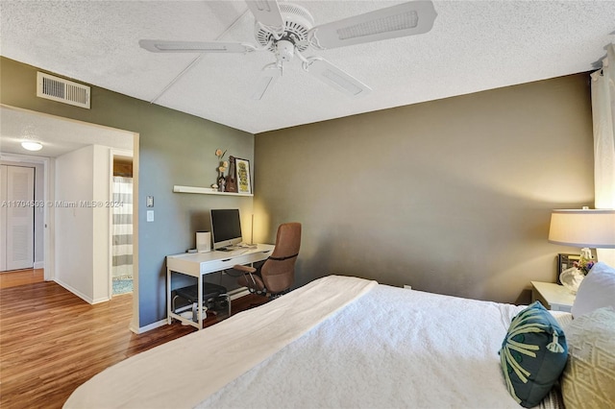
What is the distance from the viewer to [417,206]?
2852mm

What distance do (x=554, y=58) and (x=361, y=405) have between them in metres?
2.65

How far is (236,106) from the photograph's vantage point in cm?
294

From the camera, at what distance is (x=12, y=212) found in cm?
527

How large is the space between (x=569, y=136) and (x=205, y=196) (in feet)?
12.4

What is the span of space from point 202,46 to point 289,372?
5.21 feet

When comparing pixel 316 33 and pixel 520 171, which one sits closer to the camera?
pixel 316 33

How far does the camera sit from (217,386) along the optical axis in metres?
0.99

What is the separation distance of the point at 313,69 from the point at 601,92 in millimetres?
2240

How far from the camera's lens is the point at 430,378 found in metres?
1.08

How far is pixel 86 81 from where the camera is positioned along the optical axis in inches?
91.0

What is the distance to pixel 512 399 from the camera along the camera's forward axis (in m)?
0.96

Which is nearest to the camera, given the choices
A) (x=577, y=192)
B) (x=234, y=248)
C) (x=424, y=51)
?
(x=424, y=51)

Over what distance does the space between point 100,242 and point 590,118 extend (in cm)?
564

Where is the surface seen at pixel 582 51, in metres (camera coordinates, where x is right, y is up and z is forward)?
(1.96, 1.09, 1.88)

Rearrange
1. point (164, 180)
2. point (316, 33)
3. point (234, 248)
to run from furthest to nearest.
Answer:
point (234, 248) > point (164, 180) > point (316, 33)

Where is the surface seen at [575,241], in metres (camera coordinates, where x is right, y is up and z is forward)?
(1.87, -0.26, 1.85)

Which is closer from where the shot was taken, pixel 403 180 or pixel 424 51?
pixel 424 51

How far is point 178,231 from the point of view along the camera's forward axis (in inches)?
123

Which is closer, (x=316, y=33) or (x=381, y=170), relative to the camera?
(x=316, y=33)

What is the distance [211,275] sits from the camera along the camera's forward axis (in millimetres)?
3496

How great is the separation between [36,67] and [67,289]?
3677mm

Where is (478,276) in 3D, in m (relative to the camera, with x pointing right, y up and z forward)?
(1.65, -0.69, 2.54)
